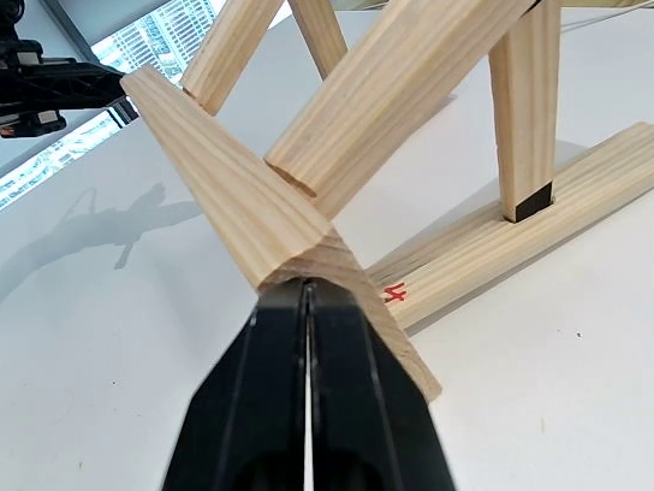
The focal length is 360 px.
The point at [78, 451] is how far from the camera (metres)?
0.222
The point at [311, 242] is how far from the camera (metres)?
0.093
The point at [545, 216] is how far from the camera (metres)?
0.214
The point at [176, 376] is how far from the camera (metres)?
0.239
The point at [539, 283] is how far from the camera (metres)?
0.209
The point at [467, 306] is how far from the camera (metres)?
0.212
